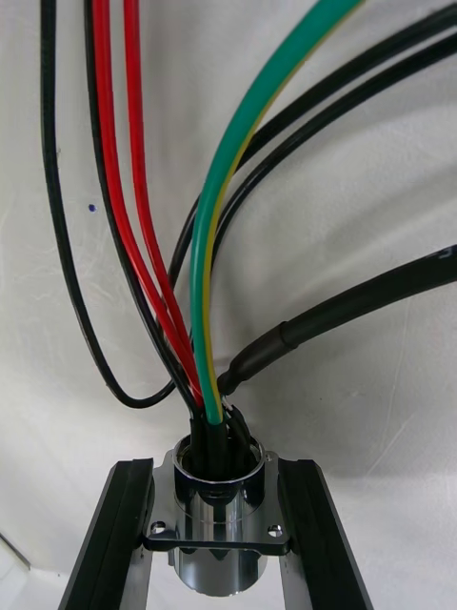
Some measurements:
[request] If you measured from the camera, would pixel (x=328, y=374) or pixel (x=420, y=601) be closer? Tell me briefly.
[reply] Pixel (x=328, y=374) is the nearer one.
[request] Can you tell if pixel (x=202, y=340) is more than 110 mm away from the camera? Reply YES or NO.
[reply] NO.
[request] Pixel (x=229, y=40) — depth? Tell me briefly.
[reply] The depth is 58 mm.
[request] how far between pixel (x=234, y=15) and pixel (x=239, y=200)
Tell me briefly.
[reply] Close to 28 mm.
